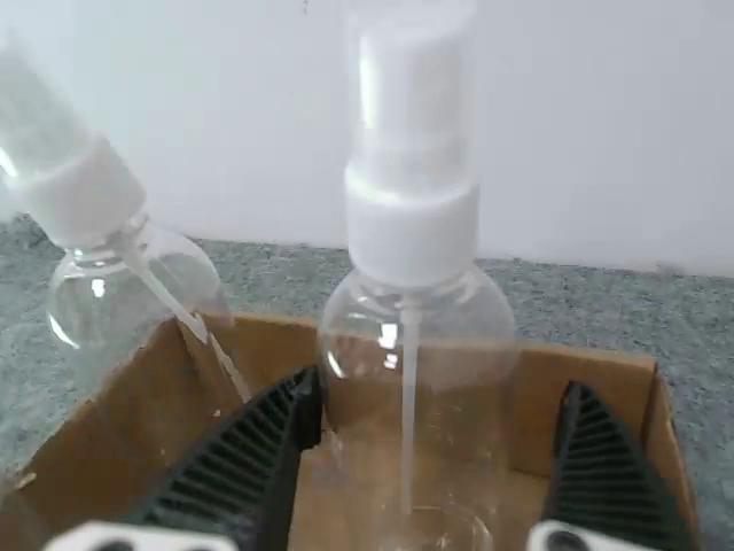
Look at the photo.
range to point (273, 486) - 0.084 m.
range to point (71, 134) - 0.107 m.
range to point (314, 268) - 0.302 m.
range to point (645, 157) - 0.238 m.
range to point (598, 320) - 0.239 m.
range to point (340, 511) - 0.172 m.
